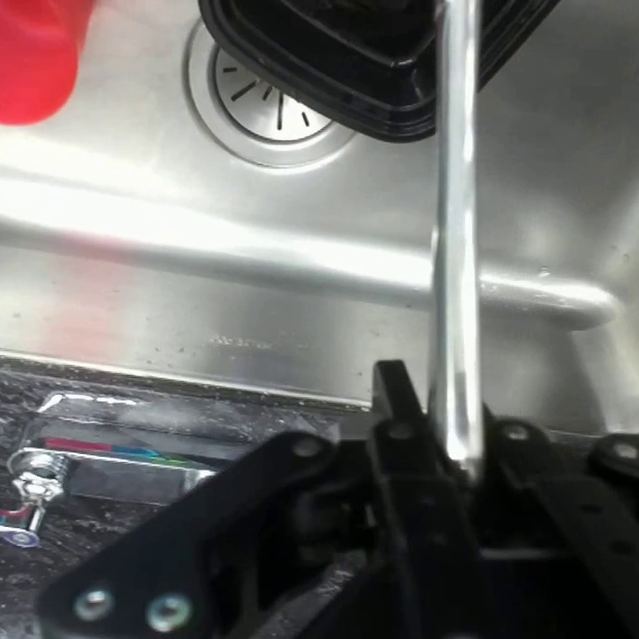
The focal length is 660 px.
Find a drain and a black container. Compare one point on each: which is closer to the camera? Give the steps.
Drain: pixel (264, 126), depth ≈ 41.8 cm
Black container: pixel (344, 55), depth ≈ 35.3 cm
Comparison: 35.3 < 41.8
Answer: black container
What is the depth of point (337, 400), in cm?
40.2
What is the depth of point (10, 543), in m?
0.434
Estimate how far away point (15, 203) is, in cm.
44.4
